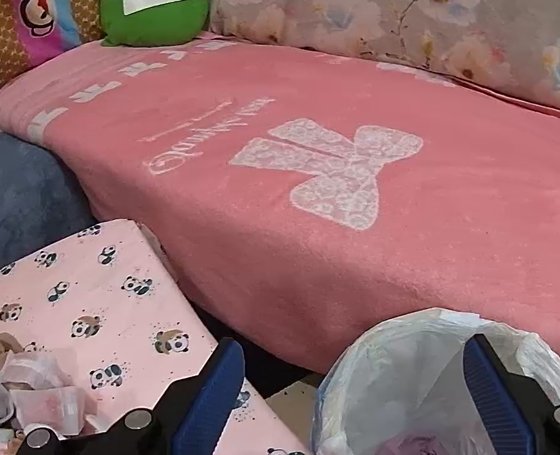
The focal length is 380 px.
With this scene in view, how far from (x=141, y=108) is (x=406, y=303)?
558 millimetres

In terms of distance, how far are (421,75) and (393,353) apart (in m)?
0.74

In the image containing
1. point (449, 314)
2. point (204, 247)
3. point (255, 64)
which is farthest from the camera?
point (255, 64)

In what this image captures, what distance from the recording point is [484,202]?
454 millimetres

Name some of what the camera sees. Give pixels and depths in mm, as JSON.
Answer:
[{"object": "pink blanket", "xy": [409, 207], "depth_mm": 442}]

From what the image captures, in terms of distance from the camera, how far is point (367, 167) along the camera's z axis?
1.661 ft

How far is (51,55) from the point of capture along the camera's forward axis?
2.839ft

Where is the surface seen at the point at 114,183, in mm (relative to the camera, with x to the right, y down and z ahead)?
(-258, -67, 549)

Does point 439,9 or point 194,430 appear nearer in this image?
point 194,430

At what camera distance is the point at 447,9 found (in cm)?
71.6

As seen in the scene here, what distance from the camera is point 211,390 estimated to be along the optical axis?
9.9cm

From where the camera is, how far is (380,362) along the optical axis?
1.189 feet

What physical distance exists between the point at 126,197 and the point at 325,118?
34.4cm

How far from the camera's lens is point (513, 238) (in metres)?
0.40

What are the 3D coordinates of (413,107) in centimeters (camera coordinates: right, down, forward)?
(24.7, -23.3, 67.5)

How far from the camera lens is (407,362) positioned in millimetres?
381

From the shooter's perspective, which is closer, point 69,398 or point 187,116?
point 69,398

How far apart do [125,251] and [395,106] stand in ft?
1.74
